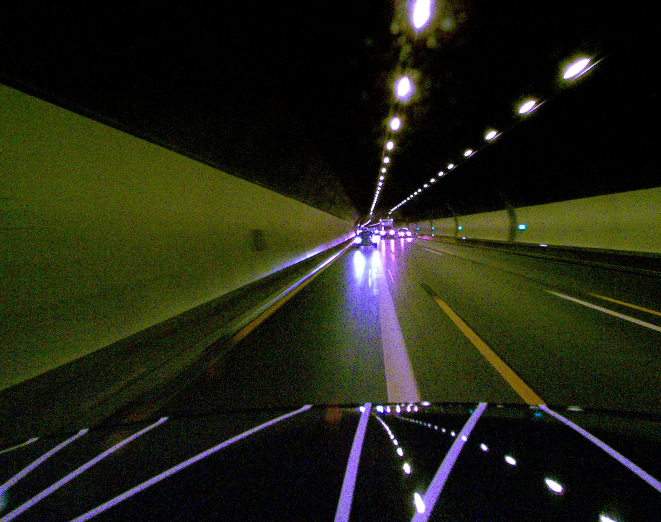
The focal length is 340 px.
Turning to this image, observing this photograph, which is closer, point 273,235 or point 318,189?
point 273,235

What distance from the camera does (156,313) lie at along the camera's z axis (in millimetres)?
6080

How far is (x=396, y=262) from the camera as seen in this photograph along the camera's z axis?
46.1 ft

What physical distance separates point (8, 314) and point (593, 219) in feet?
77.8

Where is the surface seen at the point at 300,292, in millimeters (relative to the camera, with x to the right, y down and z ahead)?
(-751, 835, 9663)

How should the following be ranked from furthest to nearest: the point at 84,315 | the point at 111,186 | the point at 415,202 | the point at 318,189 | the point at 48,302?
the point at 415,202, the point at 318,189, the point at 111,186, the point at 84,315, the point at 48,302

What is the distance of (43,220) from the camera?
14.3 ft

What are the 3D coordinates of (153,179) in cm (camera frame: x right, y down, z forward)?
(-300, -143, 616)

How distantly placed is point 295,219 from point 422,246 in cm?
871

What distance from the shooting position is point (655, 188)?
13634 mm

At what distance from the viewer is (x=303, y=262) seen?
17088mm

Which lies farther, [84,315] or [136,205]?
[136,205]

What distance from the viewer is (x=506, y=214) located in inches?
1220

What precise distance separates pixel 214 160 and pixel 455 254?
11070 millimetres

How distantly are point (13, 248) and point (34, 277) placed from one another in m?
0.38

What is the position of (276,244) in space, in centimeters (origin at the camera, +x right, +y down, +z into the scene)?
(-203, -68, 1369)

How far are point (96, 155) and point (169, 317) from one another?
111 inches

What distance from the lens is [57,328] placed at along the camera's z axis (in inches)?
174

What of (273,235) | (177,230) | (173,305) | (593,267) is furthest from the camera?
(273,235)

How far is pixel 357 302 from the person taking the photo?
26.1 ft

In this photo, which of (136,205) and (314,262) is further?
(314,262)

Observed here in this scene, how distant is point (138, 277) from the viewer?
19.3 ft

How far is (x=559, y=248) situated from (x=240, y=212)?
12.2m
